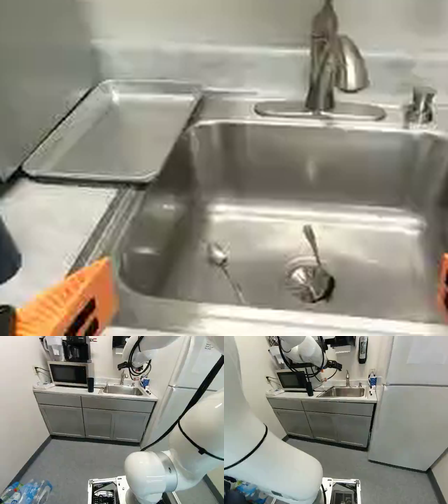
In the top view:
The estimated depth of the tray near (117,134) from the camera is 0.772 meters.
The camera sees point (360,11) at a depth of 0.733 meters.
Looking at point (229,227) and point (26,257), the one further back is point (229,227).
